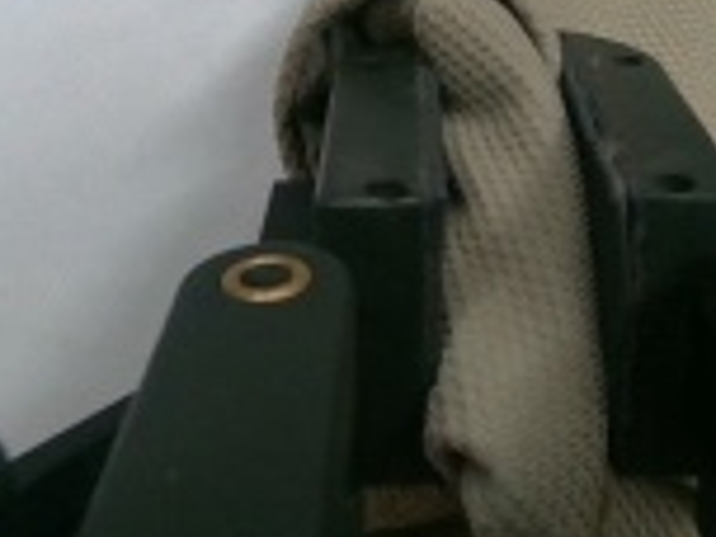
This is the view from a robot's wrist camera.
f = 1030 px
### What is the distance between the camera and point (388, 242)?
0.079 meters

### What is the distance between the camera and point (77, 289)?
0.108 meters

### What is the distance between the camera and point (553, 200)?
0.089 meters

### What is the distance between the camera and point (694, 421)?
0.082 meters

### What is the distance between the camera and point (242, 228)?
0.113 meters

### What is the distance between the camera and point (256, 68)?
0.121 meters

